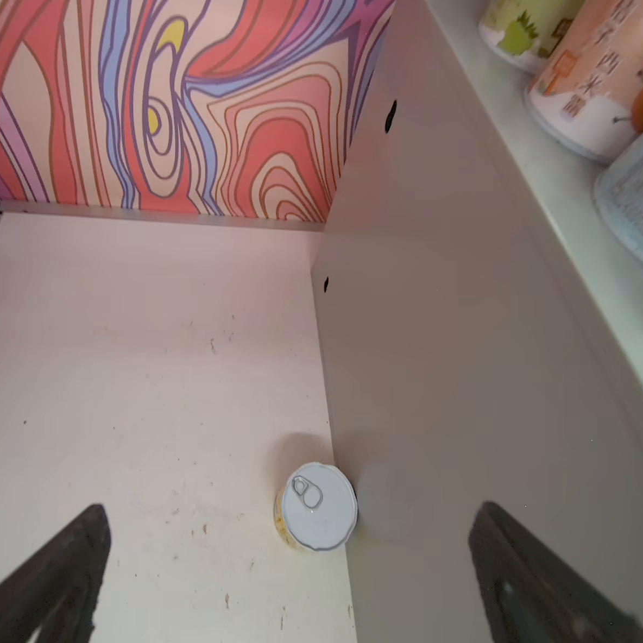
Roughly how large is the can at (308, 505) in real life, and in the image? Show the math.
Physical size: about 8.0 cm
Opposite edges: (274, 501), (357, 512)
Size in pixels = sqrt((357 - 274)^2 + (512 - 501)^2) = 84 px
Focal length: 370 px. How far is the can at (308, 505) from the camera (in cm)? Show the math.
Depth = focal length * physical size / size in pixels = 370 * 8.0 / 84 = 35.2 cm
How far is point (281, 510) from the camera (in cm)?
34.7
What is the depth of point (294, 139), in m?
0.537
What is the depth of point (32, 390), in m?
0.422
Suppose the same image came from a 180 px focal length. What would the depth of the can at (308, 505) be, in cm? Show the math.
Depth = focal length * physical size / size in pixels = 180 * 8.0 / 84 = 17.1 cm
